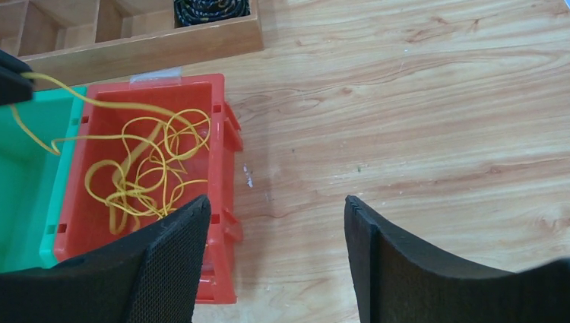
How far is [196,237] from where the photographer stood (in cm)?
12.6

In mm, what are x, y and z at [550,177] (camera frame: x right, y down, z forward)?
(241, 15, 288)

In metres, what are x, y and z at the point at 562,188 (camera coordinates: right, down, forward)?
(0.248, 0.024, 0.284)

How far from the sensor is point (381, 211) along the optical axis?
294 mm

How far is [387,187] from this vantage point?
0.990ft

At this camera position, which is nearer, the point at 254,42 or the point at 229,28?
the point at 229,28

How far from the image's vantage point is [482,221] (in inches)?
11.08

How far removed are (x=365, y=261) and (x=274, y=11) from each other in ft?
1.187

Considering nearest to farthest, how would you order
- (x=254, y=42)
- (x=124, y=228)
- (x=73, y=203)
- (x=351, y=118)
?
(x=73, y=203), (x=124, y=228), (x=351, y=118), (x=254, y=42)

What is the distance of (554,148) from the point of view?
297 millimetres

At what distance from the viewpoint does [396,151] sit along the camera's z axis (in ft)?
1.029

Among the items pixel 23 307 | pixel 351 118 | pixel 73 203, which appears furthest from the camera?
pixel 351 118

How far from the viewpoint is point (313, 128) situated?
332mm

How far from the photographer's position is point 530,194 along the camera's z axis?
0.285 meters

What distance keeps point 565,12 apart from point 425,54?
0.534ft

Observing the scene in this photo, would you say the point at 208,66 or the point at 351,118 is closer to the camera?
the point at 351,118

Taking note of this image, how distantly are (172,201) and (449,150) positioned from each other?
26.9 centimetres

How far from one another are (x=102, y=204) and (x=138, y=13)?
0.260m

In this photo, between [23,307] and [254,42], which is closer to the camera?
[23,307]

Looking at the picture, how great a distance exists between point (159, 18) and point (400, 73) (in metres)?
0.296

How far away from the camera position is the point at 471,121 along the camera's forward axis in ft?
1.038

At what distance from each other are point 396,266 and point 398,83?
29.8cm

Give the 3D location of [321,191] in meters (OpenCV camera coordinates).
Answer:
(0.034, 0.028, 0.307)
